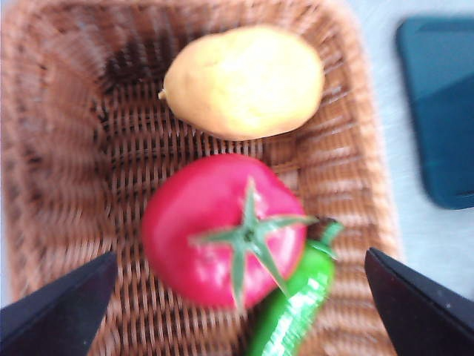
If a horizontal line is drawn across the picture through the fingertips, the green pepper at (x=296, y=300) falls below it.
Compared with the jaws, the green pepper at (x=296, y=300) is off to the right.
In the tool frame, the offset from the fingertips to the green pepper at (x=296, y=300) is 30 mm right, 63 mm down and 53 mm forward.
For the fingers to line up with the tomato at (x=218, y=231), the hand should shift 11 mm left.
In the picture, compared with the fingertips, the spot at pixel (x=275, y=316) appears lower.
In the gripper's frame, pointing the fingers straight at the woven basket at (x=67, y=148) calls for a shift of 97 mm left and 21 mm up.
